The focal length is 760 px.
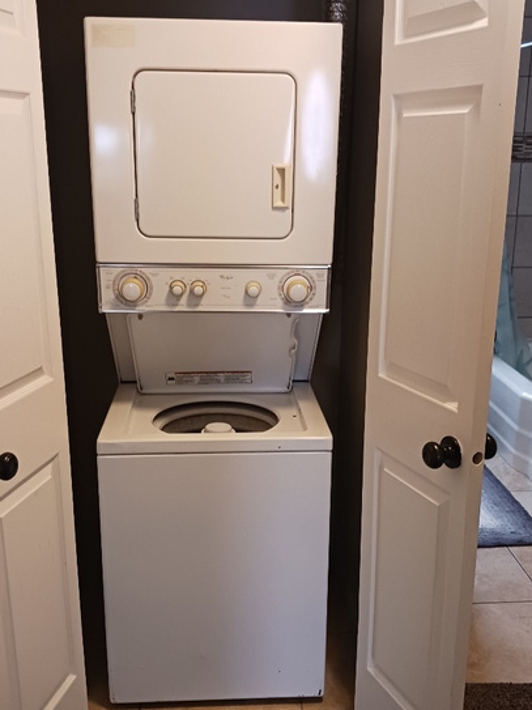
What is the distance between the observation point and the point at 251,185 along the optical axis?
1863 mm

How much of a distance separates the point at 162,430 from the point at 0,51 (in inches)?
40.0

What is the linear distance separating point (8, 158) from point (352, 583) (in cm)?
164

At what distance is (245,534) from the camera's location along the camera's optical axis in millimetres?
1939

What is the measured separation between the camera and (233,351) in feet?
7.01

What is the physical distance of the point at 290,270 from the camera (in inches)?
75.9

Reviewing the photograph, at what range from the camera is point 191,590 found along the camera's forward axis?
197 cm

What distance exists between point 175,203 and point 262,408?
0.65 metres

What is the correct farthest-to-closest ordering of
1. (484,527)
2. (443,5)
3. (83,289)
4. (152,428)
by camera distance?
1. (484,527)
2. (83,289)
3. (152,428)
4. (443,5)

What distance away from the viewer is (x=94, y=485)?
2.53 meters

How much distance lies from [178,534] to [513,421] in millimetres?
2156

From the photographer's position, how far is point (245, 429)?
217 cm

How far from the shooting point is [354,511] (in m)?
2.34

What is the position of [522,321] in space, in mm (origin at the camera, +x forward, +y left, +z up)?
(4526, -1527, 201)

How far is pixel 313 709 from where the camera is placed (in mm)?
2062

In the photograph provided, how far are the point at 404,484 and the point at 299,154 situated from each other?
83cm

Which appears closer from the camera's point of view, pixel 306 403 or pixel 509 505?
pixel 306 403

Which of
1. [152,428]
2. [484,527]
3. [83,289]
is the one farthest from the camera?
[484,527]

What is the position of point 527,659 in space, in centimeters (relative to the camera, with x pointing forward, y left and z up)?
(226, -79, -92)

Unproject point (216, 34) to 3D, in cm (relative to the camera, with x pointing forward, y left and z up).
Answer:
(177, 11, 74)

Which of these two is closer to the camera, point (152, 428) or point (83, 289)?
point (152, 428)

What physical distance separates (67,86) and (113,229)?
1.96 feet

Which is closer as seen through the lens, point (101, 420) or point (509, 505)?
point (101, 420)
